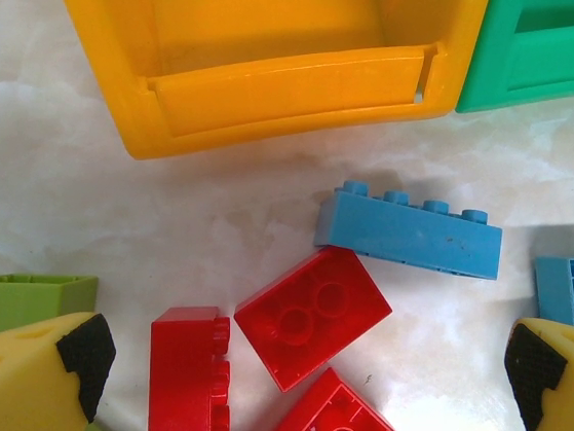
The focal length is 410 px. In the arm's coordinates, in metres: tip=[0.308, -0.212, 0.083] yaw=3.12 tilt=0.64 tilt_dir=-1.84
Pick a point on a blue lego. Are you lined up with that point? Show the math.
Blue lego: at (387, 228)
Going straight down, the gripper lands at: (281, 309)
Error right in the image ≈ 0.035 m
Error up in the image ≈ 0.028 m
Image right, in the arm's axes = (cos(yaw), sin(yaw)) = (cos(3.12), sin(3.12)) = (-1.000, 0.022)
Image up, in the arm's axes = (-sin(yaw), cos(yaw)) = (-0.022, -1.000)
Move = error right × image right + error up × image up = 0.035 × (-1.000, 0.022) + 0.028 × (-0.022, -1.000) = (-0.036, -0.027) m
New position = tip + move = (0.308, -0.212) + (-0.036, -0.027) = (0.272, -0.239) m
Length of the move = √((-0.036)² + (-0.027)²) = 0.045 m
Lined up (within 0.02 m)? 0.045 ≥ 0.02, so no
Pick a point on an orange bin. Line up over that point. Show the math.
Orange bin: at (221, 41)
Going straight down, the gripper lands at: (281, 309)
Error right in the image ≈ -0.025 m
Error up in the image ≈ 0.109 m
Image right, in the arm's axes = (cos(yaw), sin(yaw)) = (cos(3.12), sin(3.12)) = (-1.000, 0.022)
Image up, in the arm's axes = (-sin(yaw), cos(yaw)) = (-0.022, -1.000)
Move = error right × image right + error up × image up = -0.025 × (-1.000, 0.022) + 0.109 × (-0.022, -1.000) = (0.023, -0.110) m
New position = tip + move = (0.308, -0.212) + (0.023, -0.110) = (0.331, -0.322) m
Length of the move = √(0.023² + (-0.110)²) = 0.112 m
Lined up already (within 0.02 m)? 0.112 ≥ 0.02, so no
